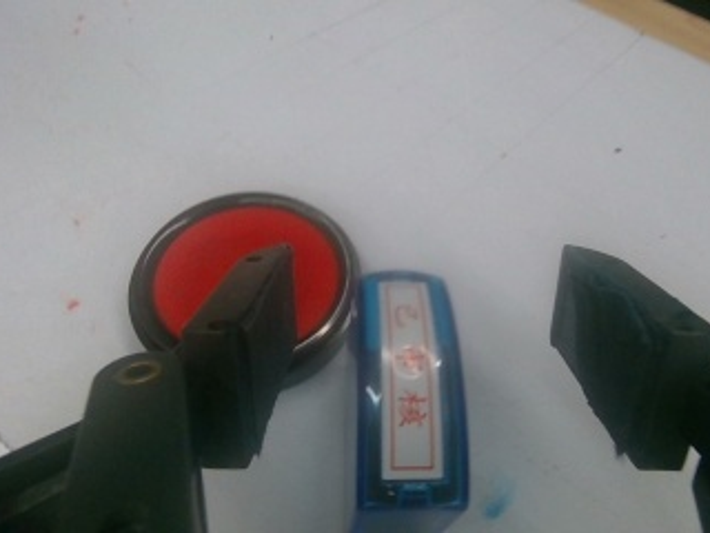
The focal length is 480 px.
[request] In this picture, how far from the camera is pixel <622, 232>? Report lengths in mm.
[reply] 183
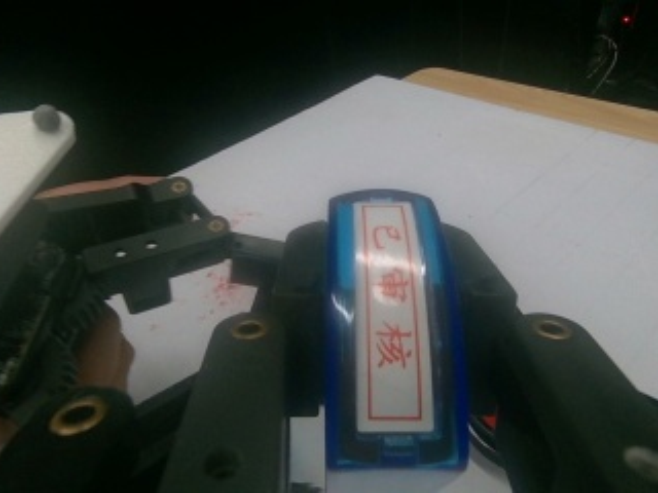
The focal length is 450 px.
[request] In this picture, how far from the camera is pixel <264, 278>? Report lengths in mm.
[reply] 170
